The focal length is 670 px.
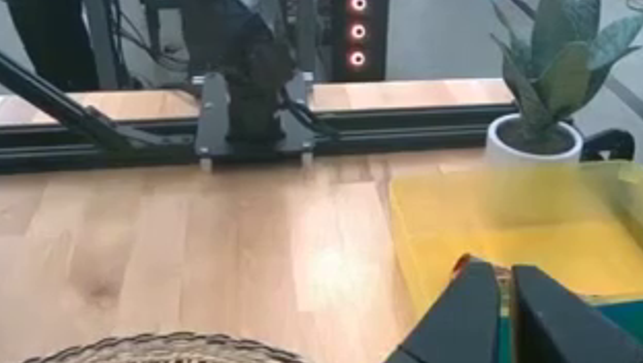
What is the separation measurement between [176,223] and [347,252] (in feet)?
0.55

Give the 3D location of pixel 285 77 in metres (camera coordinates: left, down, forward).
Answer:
(0.035, -0.110, 0.714)

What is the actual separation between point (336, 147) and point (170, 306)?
0.910 ft

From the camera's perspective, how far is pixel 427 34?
3477 mm

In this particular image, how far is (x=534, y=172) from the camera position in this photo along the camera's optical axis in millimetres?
614

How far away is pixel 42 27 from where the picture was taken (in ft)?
7.12

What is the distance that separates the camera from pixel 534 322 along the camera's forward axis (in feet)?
0.26

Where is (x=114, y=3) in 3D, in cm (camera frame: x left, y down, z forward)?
(58.1, -51.3, 202.0)

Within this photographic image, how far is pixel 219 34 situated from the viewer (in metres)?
0.66

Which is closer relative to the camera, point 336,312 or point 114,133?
point 336,312

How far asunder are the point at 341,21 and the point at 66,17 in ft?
3.40

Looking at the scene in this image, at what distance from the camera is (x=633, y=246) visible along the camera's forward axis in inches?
23.84

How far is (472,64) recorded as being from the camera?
3.12m

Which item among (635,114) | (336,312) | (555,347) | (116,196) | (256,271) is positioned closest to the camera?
(555,347)

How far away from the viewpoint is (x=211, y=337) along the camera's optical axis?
1.738ft

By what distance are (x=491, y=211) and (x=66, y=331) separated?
38.0cm

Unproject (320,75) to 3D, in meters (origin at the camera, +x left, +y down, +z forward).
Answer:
(-0.007, -0.463, 2.929)

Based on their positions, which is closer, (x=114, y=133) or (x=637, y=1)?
(x=114, y=133)

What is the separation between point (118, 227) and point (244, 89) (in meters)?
0.19

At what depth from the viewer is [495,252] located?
0.61 m

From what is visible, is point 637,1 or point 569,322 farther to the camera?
point 637,1

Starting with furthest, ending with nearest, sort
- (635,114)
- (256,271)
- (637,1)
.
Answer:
(637,1), (635,114), (256,271)

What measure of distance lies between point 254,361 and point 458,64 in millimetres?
2788
